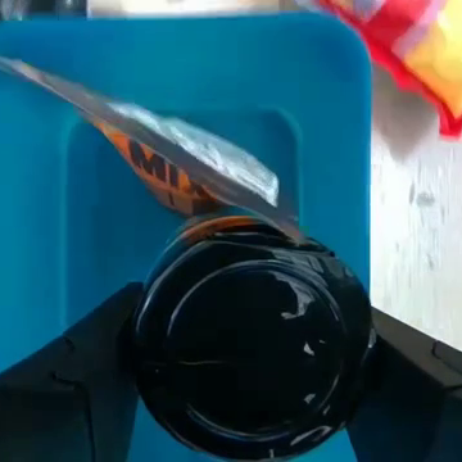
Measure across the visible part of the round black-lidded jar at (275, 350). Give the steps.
Actual span ≈ 4.0 cm
Edge pixels: (138, 305), (356, 378)
Span in pixels = √((356 - 138)² + (378 - 305)²) = 230 px
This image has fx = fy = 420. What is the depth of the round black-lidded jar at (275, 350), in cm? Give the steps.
Depth = focal length × actual span / span in pixels = 420 × 4.0 / 230 = 7.3 cm
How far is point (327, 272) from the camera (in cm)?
7.4
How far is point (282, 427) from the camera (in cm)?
7.3
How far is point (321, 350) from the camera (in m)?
0.072
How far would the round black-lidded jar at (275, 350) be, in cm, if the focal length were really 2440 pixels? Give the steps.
Depth = focal length × actual span / span in pixels = 2440 × 4.0 / 230 = 42.4 cm
